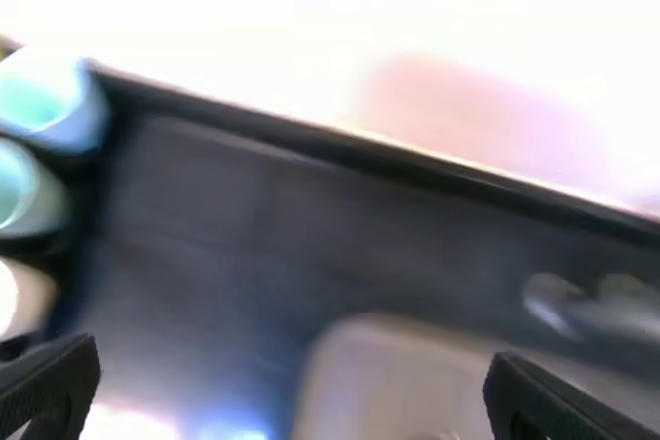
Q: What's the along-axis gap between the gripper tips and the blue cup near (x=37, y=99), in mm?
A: Only counting the approach direction, the blue cup near (x=37, y=99) is forward of the fingertip plane by 229 millimeters.
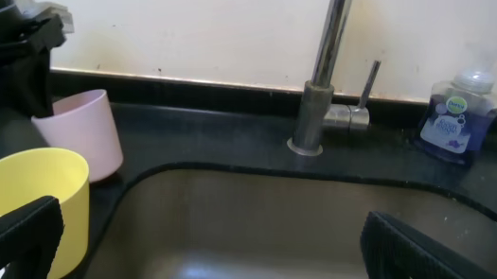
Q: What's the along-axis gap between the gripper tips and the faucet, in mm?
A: Only counting the approach direction, the faucet is forward of the fingertip plane by 268 millimeters.
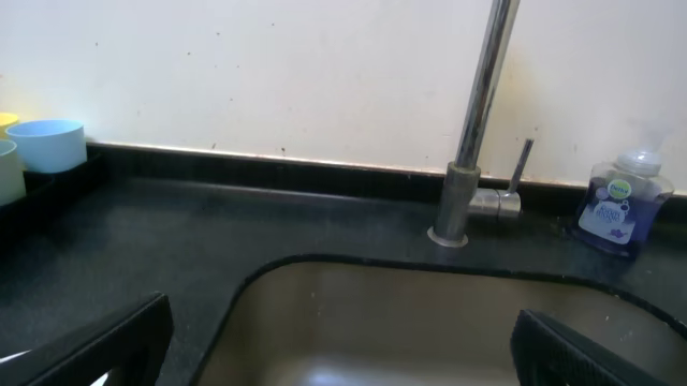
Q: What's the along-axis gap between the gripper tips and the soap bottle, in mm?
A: Only counting the approach direction, the soap bottle is forward of the fingertip plane by 266 millimeters.
